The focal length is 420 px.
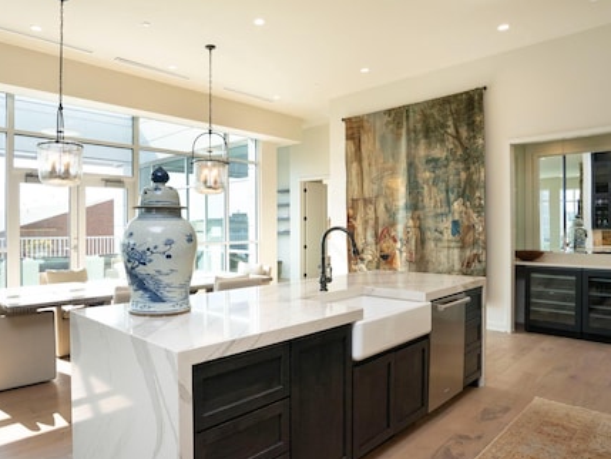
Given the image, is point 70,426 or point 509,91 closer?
point 70,426

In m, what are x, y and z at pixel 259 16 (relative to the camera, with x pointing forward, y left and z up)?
(4.18, 0.48, 2.14)

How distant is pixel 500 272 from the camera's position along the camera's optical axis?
219 inches

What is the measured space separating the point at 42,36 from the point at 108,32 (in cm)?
79

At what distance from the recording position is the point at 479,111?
556 cm

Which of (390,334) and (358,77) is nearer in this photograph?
(390,334)

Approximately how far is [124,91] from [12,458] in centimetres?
475

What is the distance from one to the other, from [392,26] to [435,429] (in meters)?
3.85

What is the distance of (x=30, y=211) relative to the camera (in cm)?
509

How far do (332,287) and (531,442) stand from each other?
4.77 feet

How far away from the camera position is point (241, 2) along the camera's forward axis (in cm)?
387

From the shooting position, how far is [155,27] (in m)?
4.26

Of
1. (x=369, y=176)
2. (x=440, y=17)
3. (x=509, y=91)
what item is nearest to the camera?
(x=440, y=17)

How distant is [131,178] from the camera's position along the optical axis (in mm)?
6180

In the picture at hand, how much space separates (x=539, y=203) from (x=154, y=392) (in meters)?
5.61

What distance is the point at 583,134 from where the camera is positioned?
5110 millimetres

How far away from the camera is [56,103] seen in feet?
17.3

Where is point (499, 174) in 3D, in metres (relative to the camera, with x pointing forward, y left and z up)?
(5.58, -2.33, 0.68)

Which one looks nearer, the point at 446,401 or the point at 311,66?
the point at 446,401

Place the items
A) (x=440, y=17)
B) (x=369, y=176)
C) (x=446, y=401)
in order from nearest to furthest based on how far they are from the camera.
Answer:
(x=446, y=401), (x=440, y=17), (x=369, y=176)

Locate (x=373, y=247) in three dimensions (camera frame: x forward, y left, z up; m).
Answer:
(6.50, -0.97, -0.26)

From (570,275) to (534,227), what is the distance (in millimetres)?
769

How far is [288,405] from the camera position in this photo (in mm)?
1768
